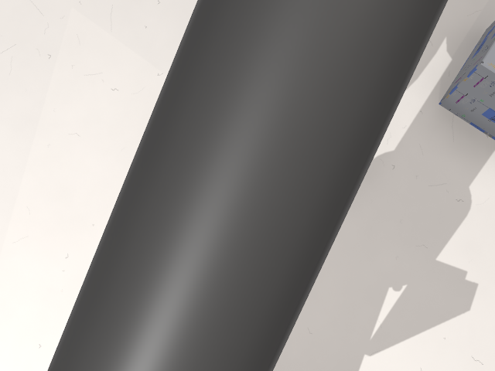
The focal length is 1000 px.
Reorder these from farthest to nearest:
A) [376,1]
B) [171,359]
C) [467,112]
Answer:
[467,112] > [171,359] > [376,1]

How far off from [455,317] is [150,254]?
1.758 ft

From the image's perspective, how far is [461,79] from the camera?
72.3cm

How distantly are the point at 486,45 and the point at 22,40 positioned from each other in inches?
13.79

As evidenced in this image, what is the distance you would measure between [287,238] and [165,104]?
0.048 m

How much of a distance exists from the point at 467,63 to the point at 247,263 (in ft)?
1.761

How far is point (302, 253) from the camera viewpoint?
10.58 inches

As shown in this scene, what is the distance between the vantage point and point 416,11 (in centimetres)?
25.1

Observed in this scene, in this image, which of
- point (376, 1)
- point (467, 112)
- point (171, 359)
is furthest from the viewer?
point (467, 112)

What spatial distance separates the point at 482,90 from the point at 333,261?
170 millimetres

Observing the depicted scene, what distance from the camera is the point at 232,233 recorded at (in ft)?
0.848

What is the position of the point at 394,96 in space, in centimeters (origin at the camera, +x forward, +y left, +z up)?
(26.2, -3.8, 2.3)

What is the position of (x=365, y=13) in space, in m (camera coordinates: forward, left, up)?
(0.244, -0.029, 0.042)

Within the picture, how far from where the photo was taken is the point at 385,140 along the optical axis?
779 mm

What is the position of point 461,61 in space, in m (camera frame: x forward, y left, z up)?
(0.790, -0.168, 0.098)

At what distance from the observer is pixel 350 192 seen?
271 millimetres

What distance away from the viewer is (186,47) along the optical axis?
0.265m

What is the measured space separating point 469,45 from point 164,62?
0.241 metres

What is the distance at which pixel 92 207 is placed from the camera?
76.4cm

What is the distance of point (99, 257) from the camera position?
0.281 meters

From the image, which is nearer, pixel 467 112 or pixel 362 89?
pixel 362 89
